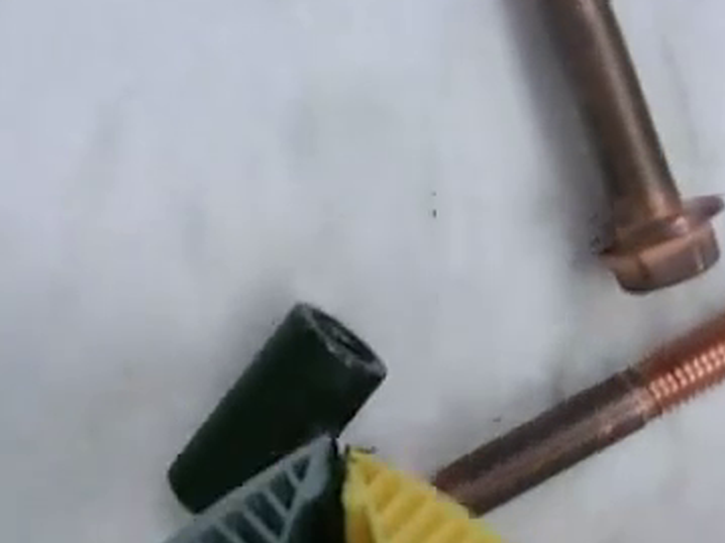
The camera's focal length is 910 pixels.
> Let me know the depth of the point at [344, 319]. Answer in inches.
~5.9 in
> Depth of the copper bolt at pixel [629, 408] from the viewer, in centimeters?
~13.9 cm
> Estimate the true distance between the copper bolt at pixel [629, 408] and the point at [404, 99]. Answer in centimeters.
~6.0 cm
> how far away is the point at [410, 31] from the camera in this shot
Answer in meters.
~0.144 m
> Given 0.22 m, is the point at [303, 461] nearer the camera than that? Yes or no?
Yes
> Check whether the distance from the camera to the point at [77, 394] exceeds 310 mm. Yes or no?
No
